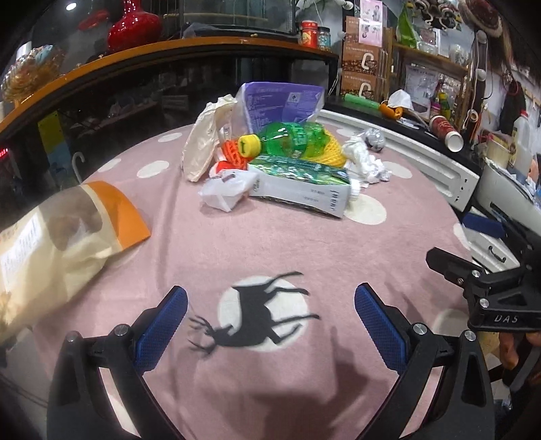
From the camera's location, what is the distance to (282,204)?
0.257m

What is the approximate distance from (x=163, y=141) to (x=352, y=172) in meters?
0.469

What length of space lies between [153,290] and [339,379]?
17.4 centimetres

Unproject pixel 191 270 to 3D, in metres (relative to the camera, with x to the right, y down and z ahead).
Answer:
(-0.076, 0.041, 0.184)

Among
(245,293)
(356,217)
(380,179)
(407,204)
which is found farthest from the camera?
(380,179)

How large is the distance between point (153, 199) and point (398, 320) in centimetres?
31.3

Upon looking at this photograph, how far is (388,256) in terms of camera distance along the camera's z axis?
0.196 metres

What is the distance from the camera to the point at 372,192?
0.940ft

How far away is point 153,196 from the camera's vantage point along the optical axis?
0.274 metres

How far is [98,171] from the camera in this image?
1.217 feet

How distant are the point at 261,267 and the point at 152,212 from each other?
172mm

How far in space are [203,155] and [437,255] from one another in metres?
0.289

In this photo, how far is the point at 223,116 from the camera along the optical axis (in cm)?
24.4

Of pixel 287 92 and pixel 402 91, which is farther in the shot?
pixel 402 91

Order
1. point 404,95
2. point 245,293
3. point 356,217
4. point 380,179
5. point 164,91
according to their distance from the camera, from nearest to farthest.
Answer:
point 245,293, point 356,217, point 380,179, point 404,95, point 164,91

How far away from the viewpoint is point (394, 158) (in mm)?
395

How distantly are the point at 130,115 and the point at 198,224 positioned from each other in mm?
1535

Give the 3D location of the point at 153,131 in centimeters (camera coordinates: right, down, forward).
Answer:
(-76.5, -61.8, 108.9)

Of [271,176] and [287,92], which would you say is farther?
[287,92]

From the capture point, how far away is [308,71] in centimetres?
104.5

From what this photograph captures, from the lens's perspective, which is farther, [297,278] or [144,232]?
[144,232]

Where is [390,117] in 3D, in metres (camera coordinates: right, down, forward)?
(0.440, -0.404, 0.593)

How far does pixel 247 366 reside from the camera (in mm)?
123
